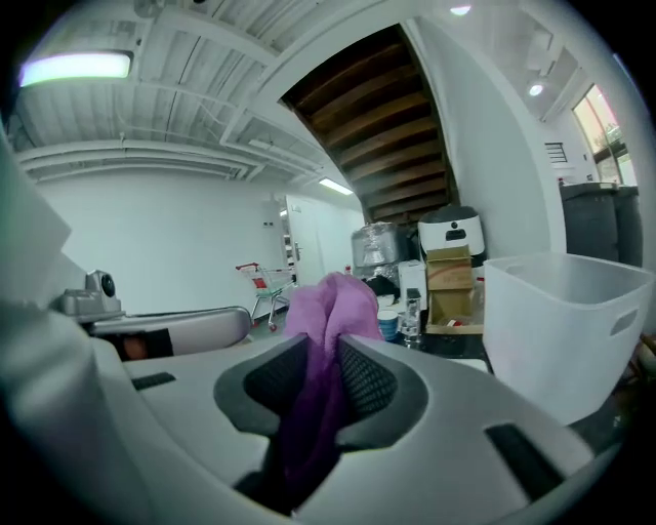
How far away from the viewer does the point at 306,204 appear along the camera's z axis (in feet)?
10.281

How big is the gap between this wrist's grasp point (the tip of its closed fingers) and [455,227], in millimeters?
1372

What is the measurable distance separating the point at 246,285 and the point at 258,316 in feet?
1.633

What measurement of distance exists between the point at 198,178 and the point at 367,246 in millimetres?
2322

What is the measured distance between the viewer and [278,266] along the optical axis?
2.514m

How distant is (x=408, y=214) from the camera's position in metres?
2.102

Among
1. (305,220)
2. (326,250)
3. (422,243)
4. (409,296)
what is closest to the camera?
(409,296)

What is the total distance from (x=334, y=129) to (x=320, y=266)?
2.496 m

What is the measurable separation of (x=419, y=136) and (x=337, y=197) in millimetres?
3102

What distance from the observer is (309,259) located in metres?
2.992

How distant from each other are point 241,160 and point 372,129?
160.1cm

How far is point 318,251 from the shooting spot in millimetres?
3334

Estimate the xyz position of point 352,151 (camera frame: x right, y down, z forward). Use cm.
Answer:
(30.0, -127.6, 160.5)

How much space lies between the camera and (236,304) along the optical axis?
1894mm

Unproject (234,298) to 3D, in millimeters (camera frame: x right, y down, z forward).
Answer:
(-1249, 537, 1884)

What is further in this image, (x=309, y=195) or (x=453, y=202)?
(x=309, y=195)

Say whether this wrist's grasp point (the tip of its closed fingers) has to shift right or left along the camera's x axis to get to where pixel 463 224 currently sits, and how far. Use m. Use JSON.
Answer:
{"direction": "right", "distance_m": 1.065}

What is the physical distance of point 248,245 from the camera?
213.8 centimetres

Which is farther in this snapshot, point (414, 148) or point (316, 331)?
point (414, 148)

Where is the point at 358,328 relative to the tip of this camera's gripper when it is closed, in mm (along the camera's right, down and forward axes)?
(31, -1, 3)

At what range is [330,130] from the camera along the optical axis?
4.792 ft

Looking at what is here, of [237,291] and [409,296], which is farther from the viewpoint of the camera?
[237,291]

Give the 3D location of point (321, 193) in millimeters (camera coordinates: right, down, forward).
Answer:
(-132, -1630, 3658)

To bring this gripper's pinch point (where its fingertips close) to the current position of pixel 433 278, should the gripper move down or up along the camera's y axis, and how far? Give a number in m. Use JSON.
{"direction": "down", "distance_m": 0.082}

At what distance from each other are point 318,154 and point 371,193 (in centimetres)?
113.5

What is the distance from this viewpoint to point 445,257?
982 millimetres

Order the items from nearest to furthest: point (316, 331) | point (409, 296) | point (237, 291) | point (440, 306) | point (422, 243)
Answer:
point (316, 331) → point (409, 296) → point (440, 306) → point (422, 243) → point (237, 291)
